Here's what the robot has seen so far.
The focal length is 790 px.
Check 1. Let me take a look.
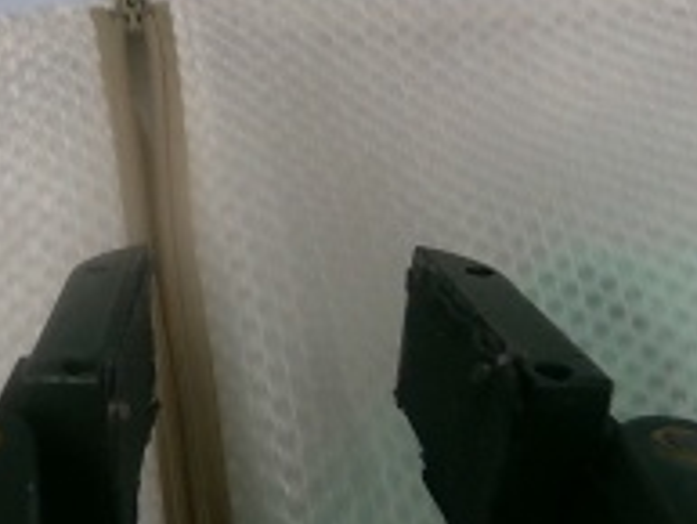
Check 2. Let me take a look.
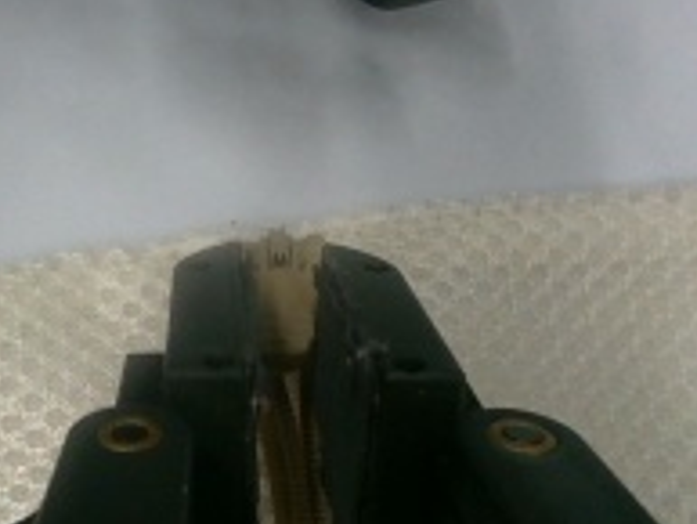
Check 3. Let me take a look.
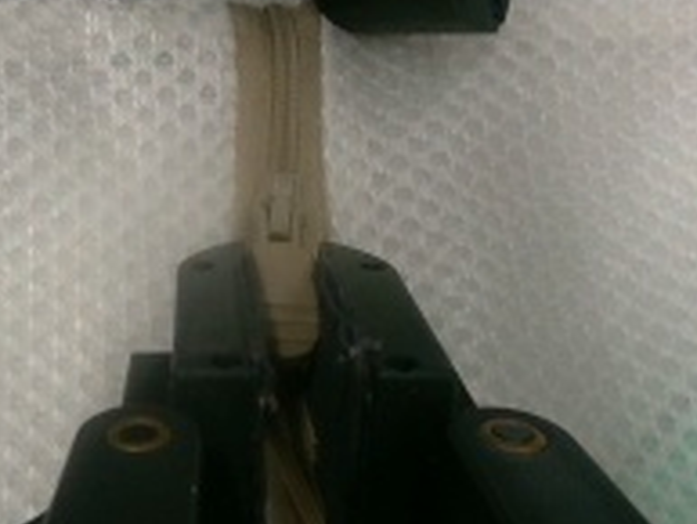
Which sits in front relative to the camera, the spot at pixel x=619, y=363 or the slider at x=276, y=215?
The slider at x=276, y=215
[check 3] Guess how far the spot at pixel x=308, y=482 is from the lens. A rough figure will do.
92 millimeters
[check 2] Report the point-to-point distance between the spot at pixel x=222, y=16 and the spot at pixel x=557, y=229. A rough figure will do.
73 millimeters
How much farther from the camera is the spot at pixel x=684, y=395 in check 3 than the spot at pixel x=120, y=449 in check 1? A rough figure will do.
52 millimeters
